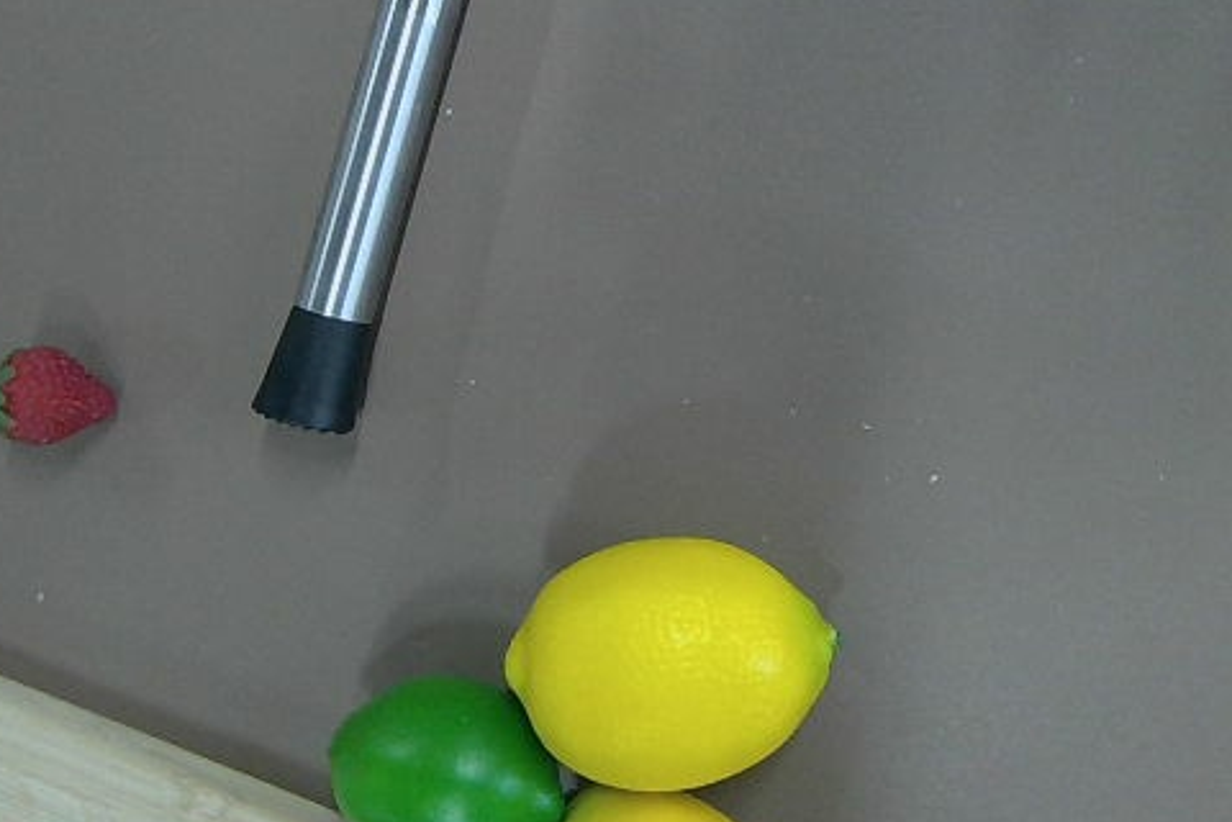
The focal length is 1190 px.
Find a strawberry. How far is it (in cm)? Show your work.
Pixel: (44, 396)
Edge pixels: (53, 348), (53, 440)
Size in pixels = 440 − 348 = 92 px
Actual size ≈ 3.0 cm
Distance = focal length × actual size ÷ size in pixels = 1190 × 3.0 ÷ 92 = 38.8 cm
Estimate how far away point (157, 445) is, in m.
0.400
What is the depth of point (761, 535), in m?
0.364
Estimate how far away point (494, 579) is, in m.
0.379
